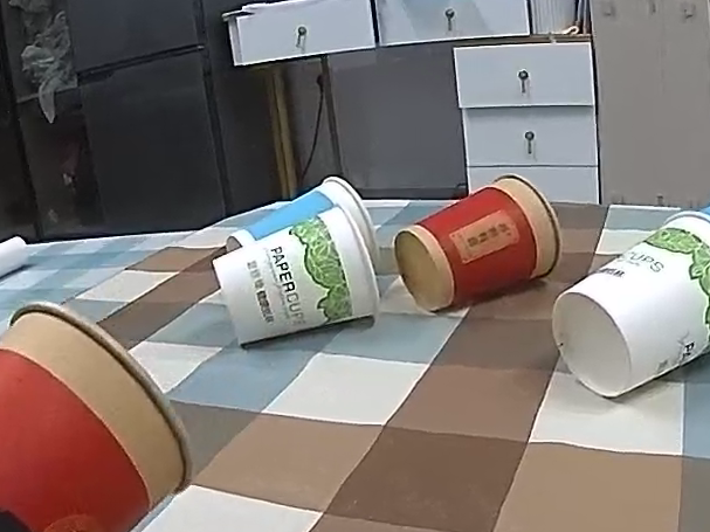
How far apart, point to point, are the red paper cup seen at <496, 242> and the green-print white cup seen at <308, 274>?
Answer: roughly 4.4in
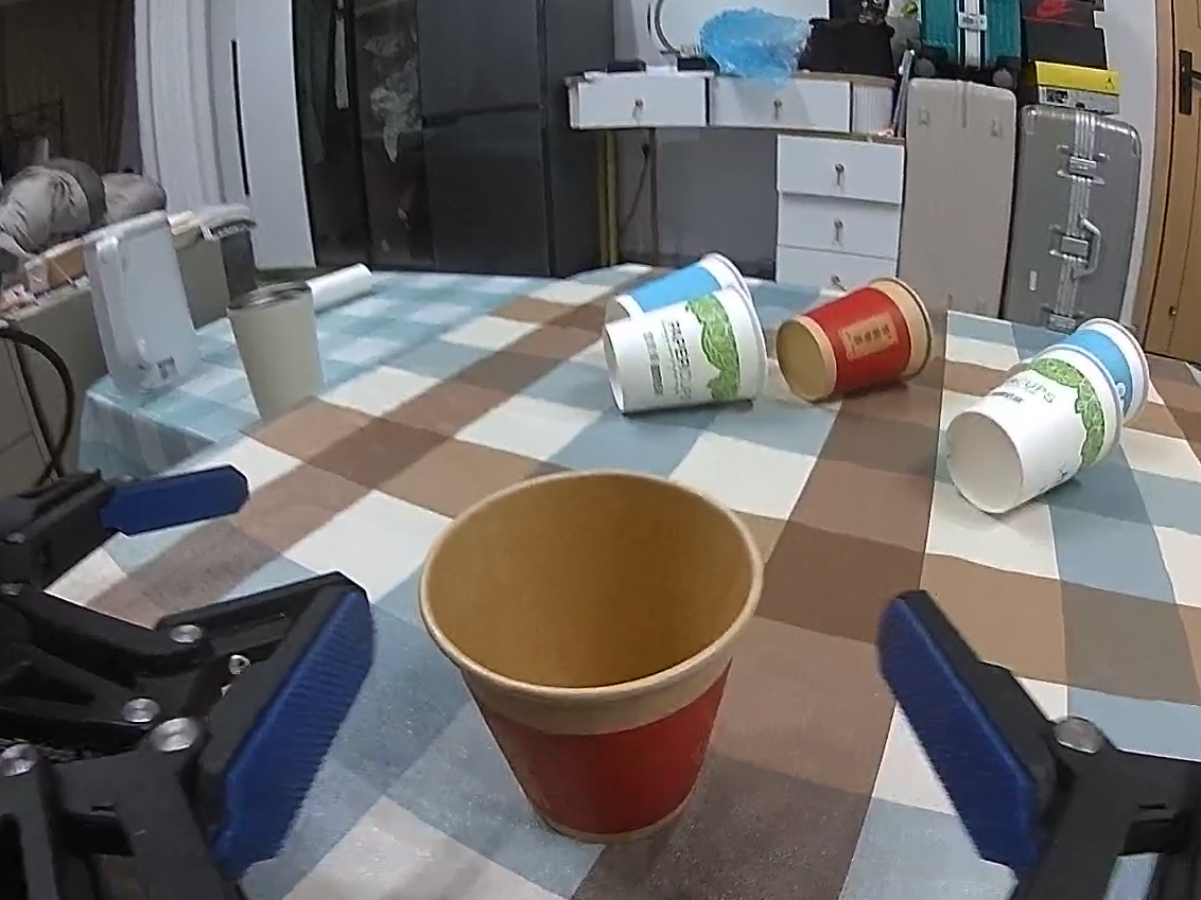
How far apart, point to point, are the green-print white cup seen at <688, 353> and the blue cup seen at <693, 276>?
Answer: roughly 3.8in
